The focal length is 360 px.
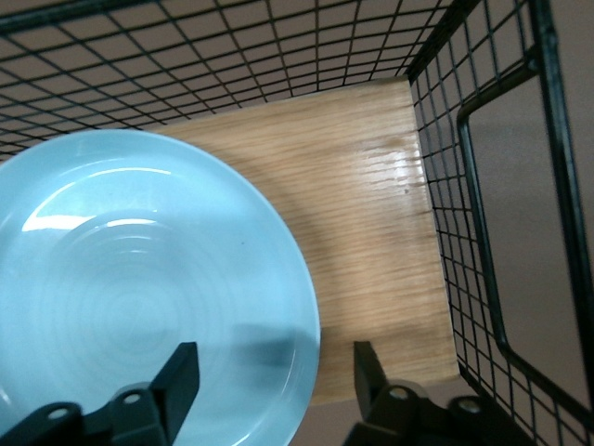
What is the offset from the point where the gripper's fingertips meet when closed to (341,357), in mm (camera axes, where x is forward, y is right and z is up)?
(16, 32, -7)

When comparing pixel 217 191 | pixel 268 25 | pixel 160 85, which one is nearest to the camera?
pixel 268 25

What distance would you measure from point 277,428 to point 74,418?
0.301 ft

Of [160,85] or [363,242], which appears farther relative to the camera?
[363,242]

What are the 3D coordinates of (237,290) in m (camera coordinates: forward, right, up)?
(0.174, -0.030, -0.032)

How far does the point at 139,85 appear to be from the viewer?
0.436 ft

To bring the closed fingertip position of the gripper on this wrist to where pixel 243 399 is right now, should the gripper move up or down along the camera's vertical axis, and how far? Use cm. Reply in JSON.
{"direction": "down", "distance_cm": 2.5}

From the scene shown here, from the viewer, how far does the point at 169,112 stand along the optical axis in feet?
0.538

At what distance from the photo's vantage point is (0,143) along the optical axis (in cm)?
16.5

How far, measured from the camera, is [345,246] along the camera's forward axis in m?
0.176

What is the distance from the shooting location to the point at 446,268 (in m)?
0.188

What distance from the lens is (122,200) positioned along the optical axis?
0.173 metres

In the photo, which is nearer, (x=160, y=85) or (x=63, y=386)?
(x=160, y=85)

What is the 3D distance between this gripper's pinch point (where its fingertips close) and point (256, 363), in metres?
0.016

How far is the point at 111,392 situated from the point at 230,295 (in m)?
0.080

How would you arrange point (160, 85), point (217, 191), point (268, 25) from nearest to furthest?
1. point (268, 25)
2. point (160, 85)
3. point (217, 191)

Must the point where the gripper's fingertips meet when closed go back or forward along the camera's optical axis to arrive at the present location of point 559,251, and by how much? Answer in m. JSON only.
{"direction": "forward", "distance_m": 0.163}

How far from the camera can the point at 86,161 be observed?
0.167 meters

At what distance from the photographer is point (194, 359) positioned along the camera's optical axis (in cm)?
15.0

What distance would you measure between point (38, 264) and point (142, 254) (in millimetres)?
54

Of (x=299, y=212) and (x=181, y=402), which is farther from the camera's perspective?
(x=299, y=212)

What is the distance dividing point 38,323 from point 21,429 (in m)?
0.103

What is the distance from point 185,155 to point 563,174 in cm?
13.8

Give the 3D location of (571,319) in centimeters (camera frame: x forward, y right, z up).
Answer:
(33.0, 25.2, -8.8)

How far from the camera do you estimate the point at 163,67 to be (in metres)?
0.125

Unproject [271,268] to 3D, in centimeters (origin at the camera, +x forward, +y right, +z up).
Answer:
(16.9, -1.3, -2.1)

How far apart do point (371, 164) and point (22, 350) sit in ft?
0.652
